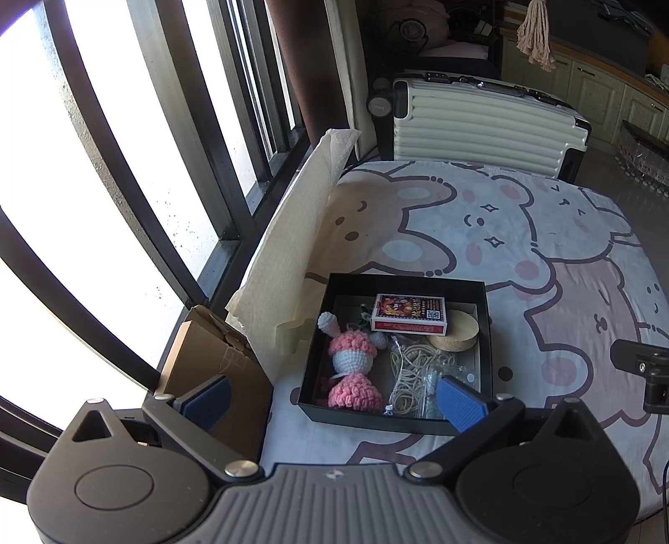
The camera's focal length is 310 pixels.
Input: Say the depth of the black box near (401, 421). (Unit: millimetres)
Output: 283 millimetres
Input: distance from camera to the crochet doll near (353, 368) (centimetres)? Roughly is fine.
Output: 33 centimetres
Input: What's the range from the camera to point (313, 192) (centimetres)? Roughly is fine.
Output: 43 centimetres
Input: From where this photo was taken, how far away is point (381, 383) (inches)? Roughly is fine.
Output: 13 inches
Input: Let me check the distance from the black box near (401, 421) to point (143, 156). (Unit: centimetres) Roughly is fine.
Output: 41 centimetres
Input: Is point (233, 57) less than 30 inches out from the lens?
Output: yes
